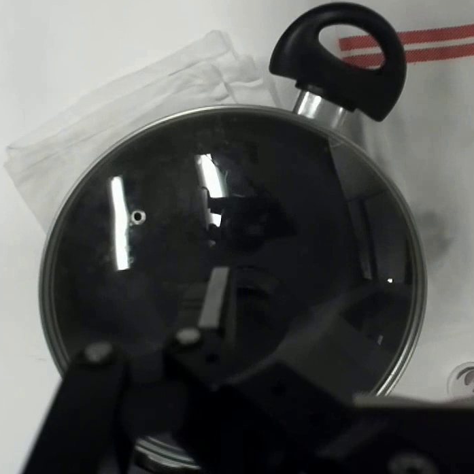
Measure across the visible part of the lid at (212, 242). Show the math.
Physical size ≈ 23.1 cm
Opposite edges: (53, 229), (422, 261)
Size in pixels = sqrt((422 - 53)^2 + (261 - 229)^2) = 370 px
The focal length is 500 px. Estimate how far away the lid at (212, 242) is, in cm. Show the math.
Distance = focal length * physical size / size in pixels = 500 * 23.1 / 370 = 31.2 cm
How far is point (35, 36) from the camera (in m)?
0.373
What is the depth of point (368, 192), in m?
0.313
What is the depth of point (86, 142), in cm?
38.8
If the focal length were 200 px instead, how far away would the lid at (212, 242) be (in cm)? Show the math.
Distance = focal length * physical size / size in pixels = 200 * 23.1 / 370 = 12.5 cm
